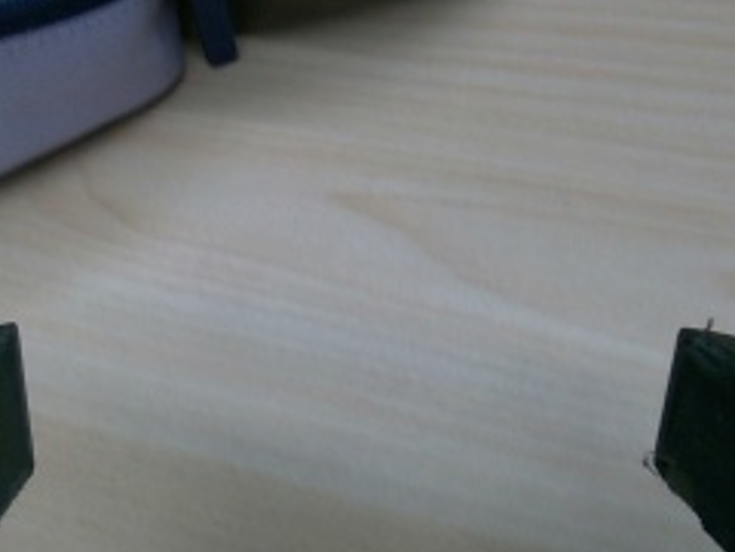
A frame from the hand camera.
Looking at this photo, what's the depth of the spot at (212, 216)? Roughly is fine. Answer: about 6 inches
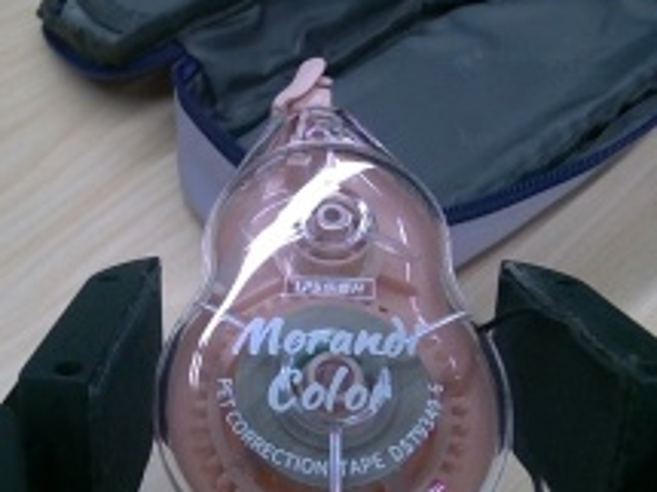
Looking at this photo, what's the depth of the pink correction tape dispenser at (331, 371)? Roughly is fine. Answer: about 3 inches
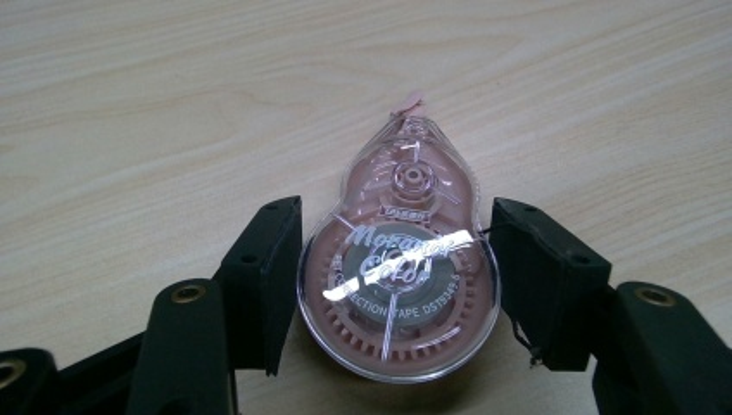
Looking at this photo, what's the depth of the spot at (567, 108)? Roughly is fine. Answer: about 6 inches
